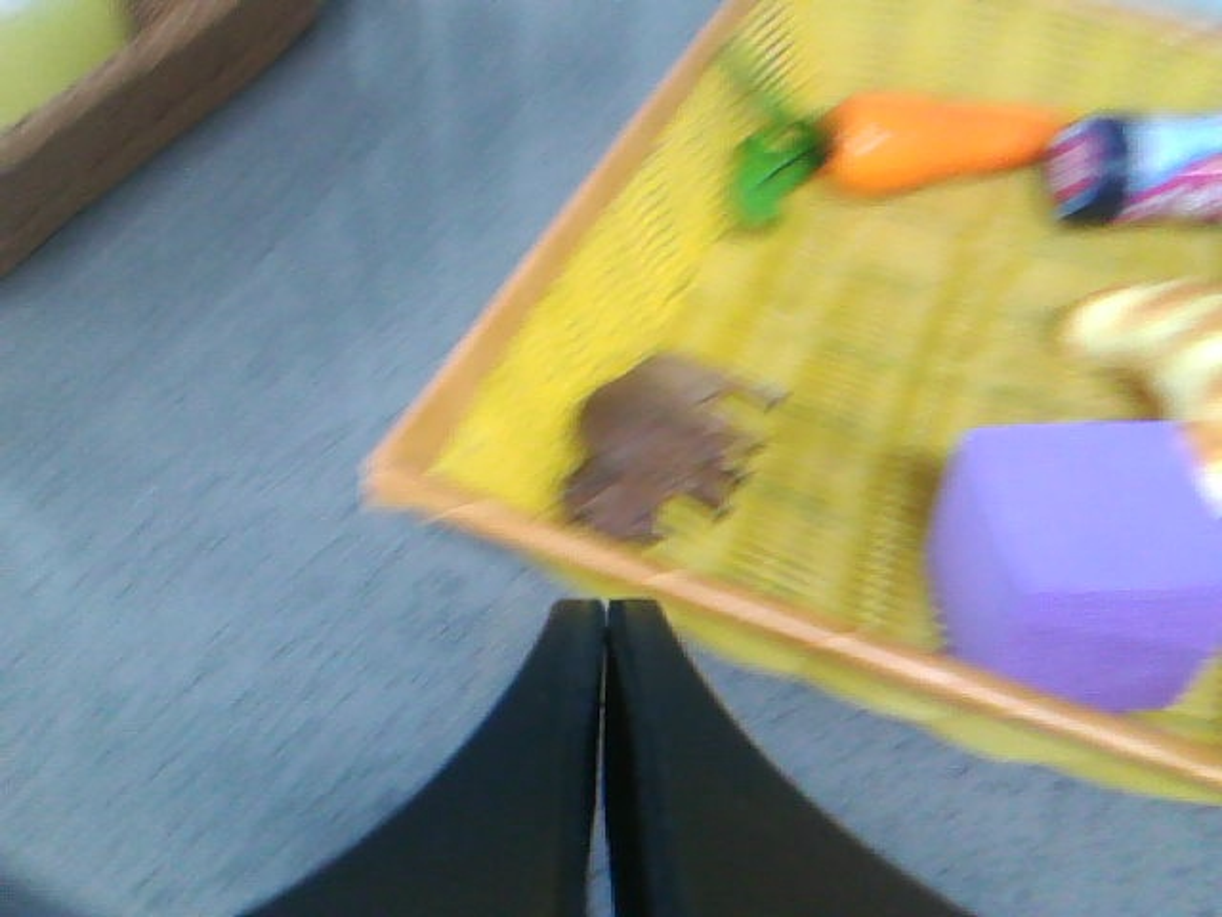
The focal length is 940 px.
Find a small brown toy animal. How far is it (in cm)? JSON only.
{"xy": [655, 438], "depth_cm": 29.8}
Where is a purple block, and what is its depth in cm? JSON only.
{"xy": [1075, 539], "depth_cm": 24.5}
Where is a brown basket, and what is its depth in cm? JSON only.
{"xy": [193, 52], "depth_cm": 46.3}
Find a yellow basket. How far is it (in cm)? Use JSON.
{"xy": [898, 310], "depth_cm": 39.4}
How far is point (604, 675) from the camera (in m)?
0.096
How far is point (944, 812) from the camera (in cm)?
26.6
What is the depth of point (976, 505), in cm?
26.4
